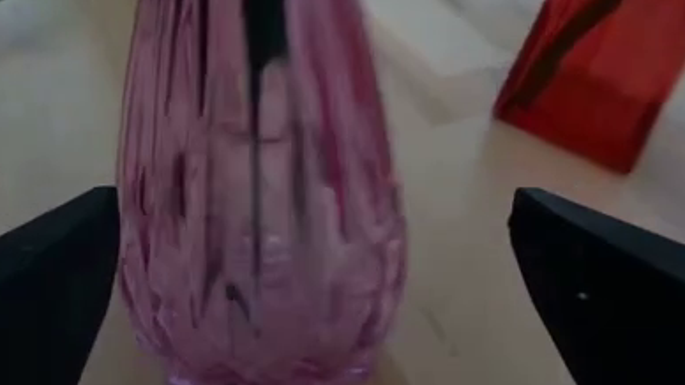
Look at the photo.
Reading this image like a line of English text, which would you reach first, the red vase seen at (624, 22) or the pink vase seen at (260, 145)?
(A) the red vase
(B) the pink vase
Answer:
B
If the red vase seen at (624, 22) is pushed straight away from the pink vase seen at (260, 145), which way does the red vase seen at (624, 22) slide in the image, right or left?
(A) left
(B) right
Answer:
B
